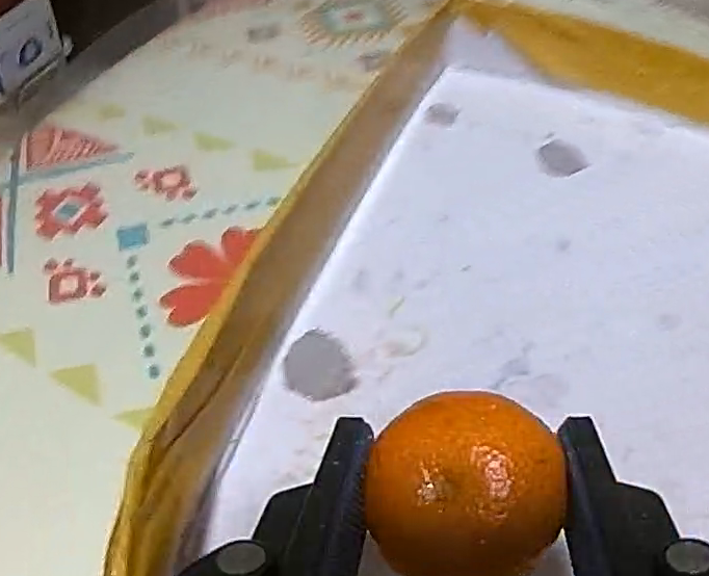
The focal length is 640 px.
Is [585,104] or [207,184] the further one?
[585,104]

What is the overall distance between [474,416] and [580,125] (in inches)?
8.69

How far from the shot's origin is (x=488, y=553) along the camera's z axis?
0.10 m

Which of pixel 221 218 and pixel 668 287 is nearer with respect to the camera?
pixel 668 287

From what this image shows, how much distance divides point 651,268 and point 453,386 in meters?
0.10

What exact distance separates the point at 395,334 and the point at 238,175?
102 mm

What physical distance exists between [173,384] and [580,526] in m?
0.09

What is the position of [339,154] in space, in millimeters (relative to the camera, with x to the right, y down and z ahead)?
(-6, -44, 208)

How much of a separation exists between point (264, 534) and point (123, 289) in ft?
0.48

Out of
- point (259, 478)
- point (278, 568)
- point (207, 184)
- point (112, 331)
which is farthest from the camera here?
point (207, 184)

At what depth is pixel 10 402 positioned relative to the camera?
0.598 ft

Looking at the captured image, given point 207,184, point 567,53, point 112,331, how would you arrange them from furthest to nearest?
point 567,53
point 207,184
point 112,331

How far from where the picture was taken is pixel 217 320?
0.15m

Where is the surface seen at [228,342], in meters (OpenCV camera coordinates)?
(-0.032, 0.014, 0.158)

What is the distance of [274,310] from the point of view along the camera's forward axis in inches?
7.37

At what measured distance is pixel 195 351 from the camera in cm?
14.6

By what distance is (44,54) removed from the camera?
1.25 metres

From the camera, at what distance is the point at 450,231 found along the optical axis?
23.2cm

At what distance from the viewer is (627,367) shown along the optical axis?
0.19 metres

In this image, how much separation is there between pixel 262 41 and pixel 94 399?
0.750ft

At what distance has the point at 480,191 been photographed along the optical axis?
248 millimetres

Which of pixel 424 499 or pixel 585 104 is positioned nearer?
pixel 424 499

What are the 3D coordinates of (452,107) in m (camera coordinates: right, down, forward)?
(0.044, -0.084, 0.287)
